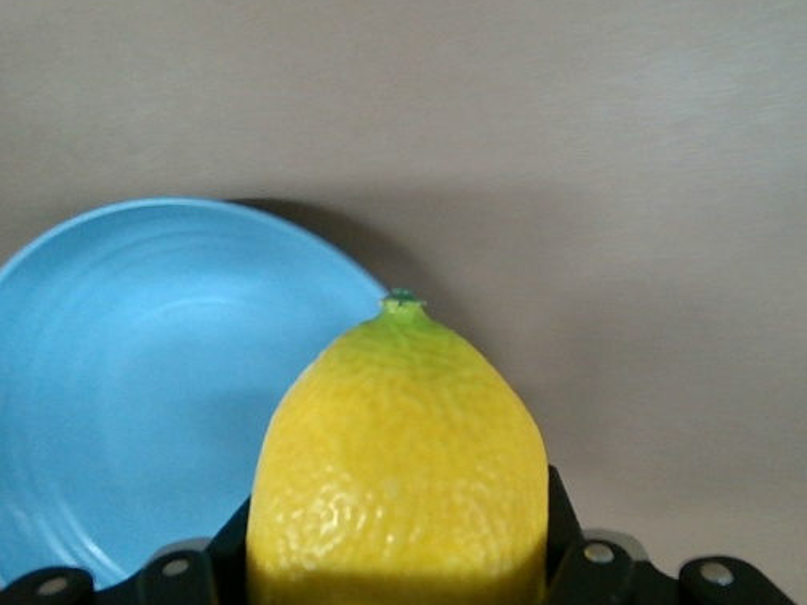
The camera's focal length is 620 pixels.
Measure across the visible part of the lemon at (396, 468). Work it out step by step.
True size ≈ 5.8 cm
Opposite edges: (258, 468), (546, 468)
Size in pixels = 546 − 258 = 288 px
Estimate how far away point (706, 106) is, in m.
0.216
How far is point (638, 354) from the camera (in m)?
0.232
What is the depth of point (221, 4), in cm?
22.9
